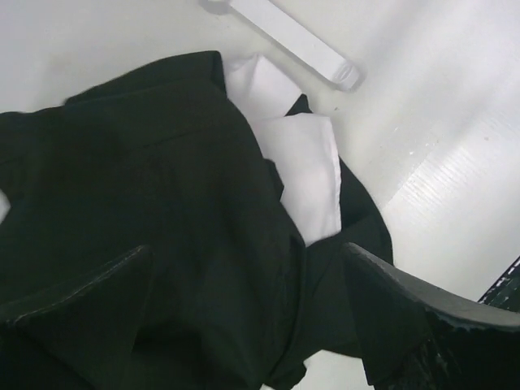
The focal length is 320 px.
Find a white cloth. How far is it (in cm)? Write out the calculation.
Pixel: (298, 142)
Edges: (253, 57), (340, 229)
Span in pixels = √((340 - 253)² + (229 - 57)²) = 193 px
Physical span ≈ 20.2 cm
Depth = focal length × physical span / span in pixels = 320 × 20.2 / 193 = 33.5 cm
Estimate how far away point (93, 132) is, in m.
0.23
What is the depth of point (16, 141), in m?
0.22
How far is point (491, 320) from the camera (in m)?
0.06
